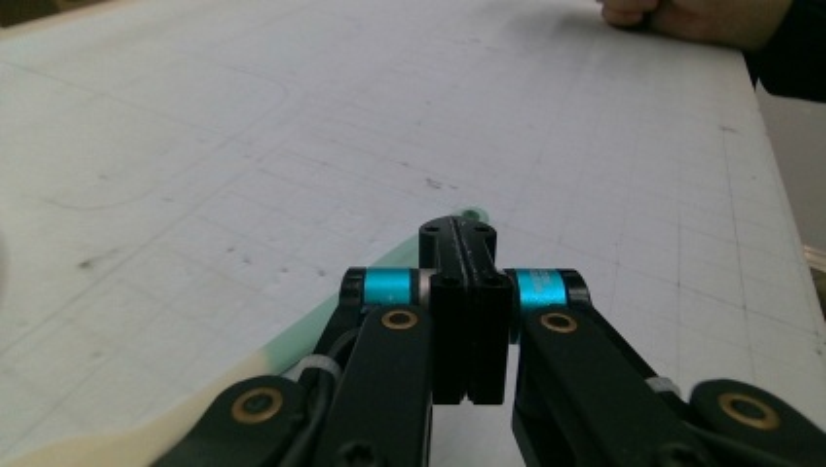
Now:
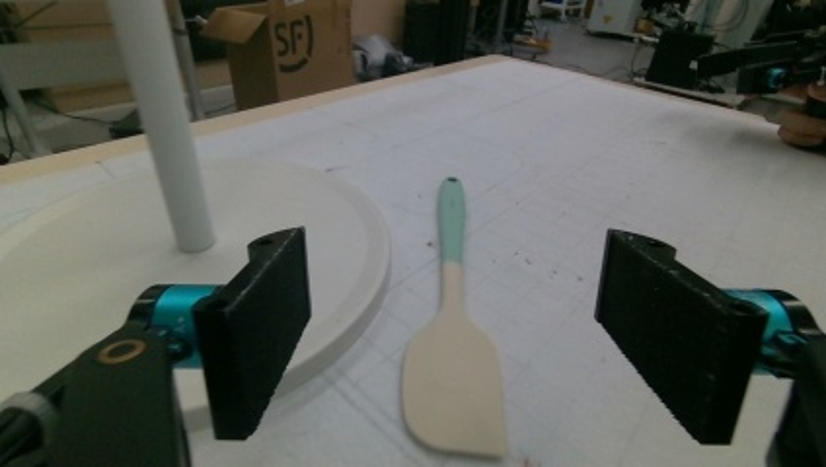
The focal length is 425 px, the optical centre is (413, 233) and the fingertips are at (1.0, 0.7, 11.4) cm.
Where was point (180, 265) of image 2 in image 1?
out of view
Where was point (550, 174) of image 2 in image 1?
[320, 107]
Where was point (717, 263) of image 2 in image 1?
[518, 202]
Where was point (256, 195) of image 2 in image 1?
out of view
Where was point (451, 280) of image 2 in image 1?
[101, 329]
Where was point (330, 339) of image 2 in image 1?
out of view
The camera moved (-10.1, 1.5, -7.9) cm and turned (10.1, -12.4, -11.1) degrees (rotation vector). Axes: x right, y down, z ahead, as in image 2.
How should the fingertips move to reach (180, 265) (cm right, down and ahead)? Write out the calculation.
Same point in image 1: out of view, so can't triangulate
Depth by eye ≈ 21.3 cm
Right of the camera = (x - centre x) · depth / focal length = (180 - 413) · 21.3 / 425 = -11.7 cm
Down from the camera = (y - centre y) · depth / focal length = (265 - 233) · 21.3 / 425 = 1.6 cm
From the fingertips = (right, down, depth) - fingertips = (-11.7, 1.6, 21.3) - (1.0, 0.7, 11.4) = (-12.7, 0.9, 9.9) cm
Between the fingers? no
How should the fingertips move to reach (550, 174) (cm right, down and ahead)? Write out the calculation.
Same point in image 1: (320, 107)
Lens distortion: small
Without the rotation = (320, 107) rotated by (-10.1, 12.4, 11.1) degrees = (432, 181)
Disparity in x = 432 - 550 = -118 px
Pixels from centre = 432 - 413 = 19 px
Depth = (focal length · move right - pixels from centre · move ahead) / disparity = (425 · (-10.1) - 19 · (-7.9)) / (-118) = (-4292.5 - (-150.1)) / (-118) = -4142.4 / (-118) = 35.1 cm
Right of the camera ≈ 11.4 cm
Down from the camera ≈ -5.0 cm
From the fingertips = (right, down, depth) - fingertips = (11.4, -5.0, 35.1) - (1.0, 0.7, 11.4) = (10.4, -5.7, 23.7) cm
Between the fingers? no
